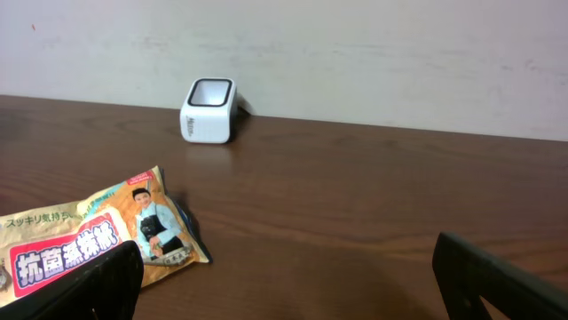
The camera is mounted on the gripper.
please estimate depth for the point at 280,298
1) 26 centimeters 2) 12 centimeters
1

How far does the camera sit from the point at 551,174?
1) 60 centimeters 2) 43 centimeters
2

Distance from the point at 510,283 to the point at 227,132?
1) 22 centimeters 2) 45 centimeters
2

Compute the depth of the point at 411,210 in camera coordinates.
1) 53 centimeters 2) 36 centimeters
2

